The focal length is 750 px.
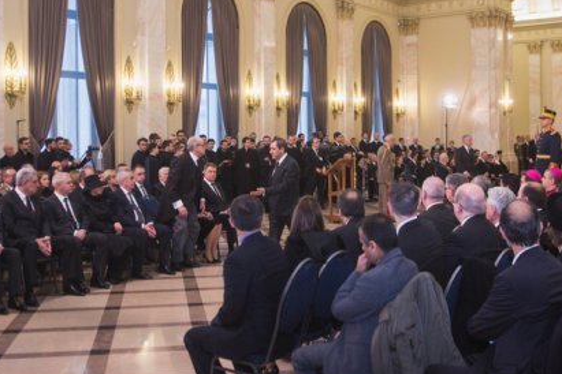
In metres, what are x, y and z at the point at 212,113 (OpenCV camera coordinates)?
(-1.58, -1.72, 17.80)

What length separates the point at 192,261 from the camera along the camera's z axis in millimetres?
10673

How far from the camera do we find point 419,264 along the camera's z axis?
15.5ft

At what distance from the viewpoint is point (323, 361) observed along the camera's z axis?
421 cm

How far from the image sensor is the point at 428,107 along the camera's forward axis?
953 inches

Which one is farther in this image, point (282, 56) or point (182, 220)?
point (282, 56)

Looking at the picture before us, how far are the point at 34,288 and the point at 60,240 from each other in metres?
0.76

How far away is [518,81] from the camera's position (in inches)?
1158

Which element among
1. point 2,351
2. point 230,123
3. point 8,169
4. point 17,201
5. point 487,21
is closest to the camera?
point 2,351

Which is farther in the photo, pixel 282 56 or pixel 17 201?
pixel 282 56

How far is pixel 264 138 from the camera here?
56.6 ft

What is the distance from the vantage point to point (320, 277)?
15.6 ft

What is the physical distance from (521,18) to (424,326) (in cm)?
2747

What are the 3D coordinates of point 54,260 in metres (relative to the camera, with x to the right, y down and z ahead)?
(-2.60, 0.84, 8.91)

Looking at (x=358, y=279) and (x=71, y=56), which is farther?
(x=71, y=56)

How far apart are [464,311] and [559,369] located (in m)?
1.23

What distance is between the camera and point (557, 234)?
12.5ft

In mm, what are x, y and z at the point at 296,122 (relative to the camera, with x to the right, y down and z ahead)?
(408, -1715, 19818)

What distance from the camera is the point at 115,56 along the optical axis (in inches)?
609

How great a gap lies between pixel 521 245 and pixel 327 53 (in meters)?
18.0

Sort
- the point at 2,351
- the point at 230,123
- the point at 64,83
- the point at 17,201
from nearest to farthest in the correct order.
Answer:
the point at 2,351
the point at 17,201
the point at 64,83
the point at 230,123

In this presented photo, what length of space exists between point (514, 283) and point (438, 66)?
2142cm

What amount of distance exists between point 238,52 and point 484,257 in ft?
46.2
